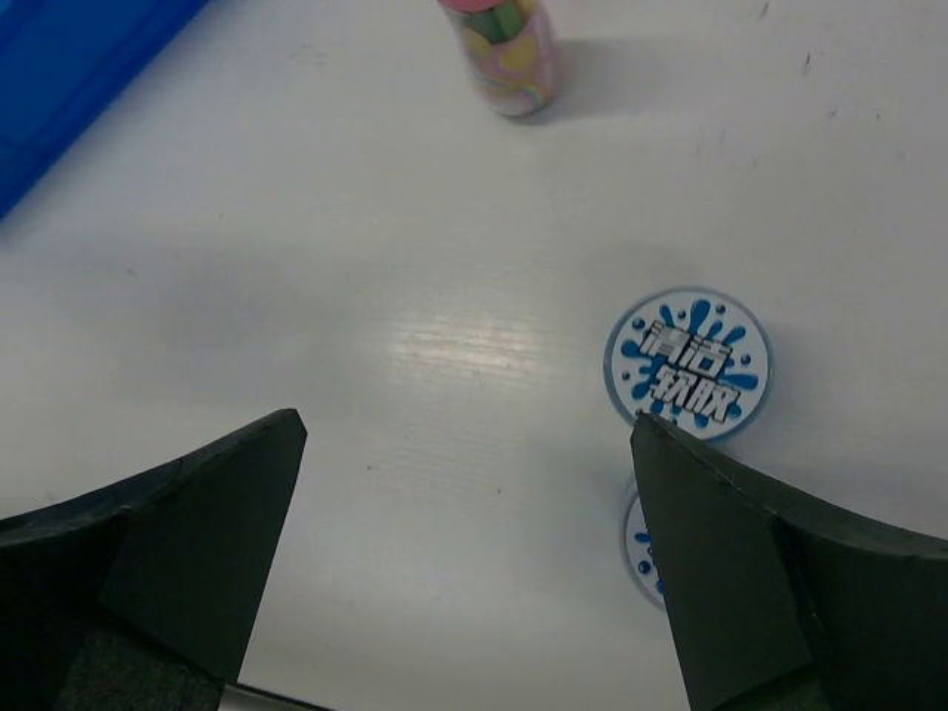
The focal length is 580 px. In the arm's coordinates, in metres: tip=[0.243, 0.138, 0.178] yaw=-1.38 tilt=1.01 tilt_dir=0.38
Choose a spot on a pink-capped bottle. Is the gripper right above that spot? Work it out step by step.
Pink-capped bottle: at (505, 36)
Spot straight below the gripper: (564, 420)
Offset right in the picture ~ -0.012 m
Offset up in the picture ~ 0.166 m
Picture right, in the arm's axes = (cos(yaw), sin(yaw)) = (cos(-1.38), sin(-1.38)) = (0.190, -0.982)
Picture up, in the arm's axes = (-sin(yaw), cos(yaw)) = (0.982, 0.190)
Move = offset right * picture right + offset up * picture up = -0.012 * (0.190, -0.982) + 0.166 * (0.982, 0.190) = (0.161, 0.043) m
Goal = tip + move = (0.243, 0.138) + (0.161, 0.043) = (0.404, 0.181) m
Distance to move = sqrt(0.161**2 + 0.043**2) = 0.167 m
Lined up (within 0.02 m)? 0.167 >= 0.02, so no
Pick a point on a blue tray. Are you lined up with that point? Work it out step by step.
Blue tray: at (70, 52)
Spot straight below the gripper: (564, 420)
Offset right in the picture ~ -0.295 m
Offset up in the picture ~ 0.223 m
Picture right, in the arm's axes = (cos(yaw), sin(yaw)) = (cos(-1.38), sin(-1.38)) = (0.190, -0.982)
Picture up, in the arm's axes = (-sin(yaw), cos(yaw)) = (0.982, 0.190)
Move = offset right * picture right + offset up * picture up = -0.295 * (0.190, -0.982) + 0.223 * (0.982, 0.190) = (0.163, 0.332) m
Goal = tip + move = (0.243, 0.138) + (0.163, 0.332) = (0.406, 0.470) m
Distance to move = sqrt(0.163**2 + 0.332**2) = 0.370 m
Lined up (within 0.02 m)? 0.370 >= 0.02, so no
